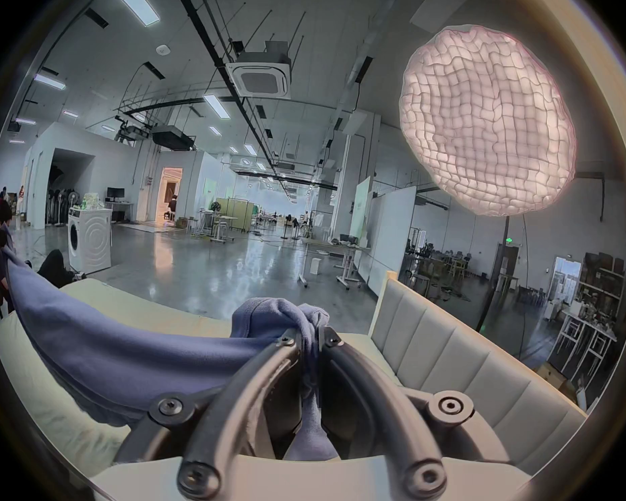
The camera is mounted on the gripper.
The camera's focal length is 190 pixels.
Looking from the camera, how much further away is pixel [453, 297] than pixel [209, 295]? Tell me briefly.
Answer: About 176 centimetres further away.
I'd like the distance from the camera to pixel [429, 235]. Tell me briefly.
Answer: I'd say 772 centimetres.
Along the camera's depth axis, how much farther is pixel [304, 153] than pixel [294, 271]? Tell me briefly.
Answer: My estimate is 333 centimetres.
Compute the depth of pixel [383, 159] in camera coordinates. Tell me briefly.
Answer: Somewhere near 644 centimetres.
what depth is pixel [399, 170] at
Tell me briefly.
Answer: The depth is 677 centimetres.
